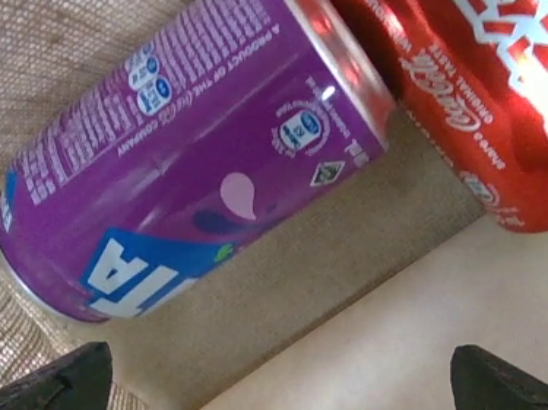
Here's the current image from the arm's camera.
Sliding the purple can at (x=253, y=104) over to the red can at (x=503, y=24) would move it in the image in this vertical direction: up.
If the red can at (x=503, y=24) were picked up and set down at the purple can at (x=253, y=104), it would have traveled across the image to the left.
